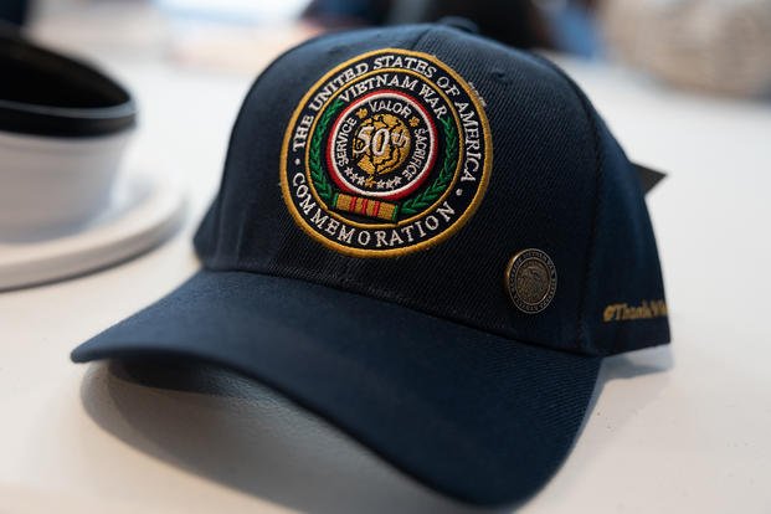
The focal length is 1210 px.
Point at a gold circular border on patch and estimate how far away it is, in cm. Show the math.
Position in the image: (416, 245)
Endpoints: (289, 210), (486, 116)
Apparent span = sqrt((486 - 289)**2 + (210 - 116)**2) = 218 px
True span ~ 7.9 cm
Distance = focal length * true span / apparent span = 1210 * 7.9 / 218 = 43.8 cm
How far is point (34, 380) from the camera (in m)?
0.435
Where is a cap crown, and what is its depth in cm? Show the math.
Position in the image: (508, 219)
Endpoints: (232, 144), (657, 256)
Apparent span = sqrt((657 - 232)**2 + (256 - 144)**2) = 440 px
True span ~ 16.3 cm
Distance = focal length * true span / apparent span = 1210 * 16.3 / 440 = 44.8 cm
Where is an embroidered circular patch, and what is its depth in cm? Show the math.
Position in the image: (385, 155)
Endpoints: (296, 220), (472, 88)
Apparent span = sqrt((472 - 296)**2 + (220 - 88)**2) = 220 px
True span ~ 8.0 cm
Distance = focal length * true span / apparent span = 1210 * 8.0 / 220 = 44.0 cm
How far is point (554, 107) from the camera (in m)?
0.455
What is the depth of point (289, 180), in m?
0.454
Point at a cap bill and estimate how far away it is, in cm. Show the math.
Position in the image: (378, 375)
Endpoints: (147, 308), (571, 435)
Apparent span = sqrt((571 - 147)**2 + (435 - 308)**2) = 443 px
True span ~ 14.6 cm
Distance = focal length * true span / apparent span = 1210 * 14.6 / 443 = 39.9 cm
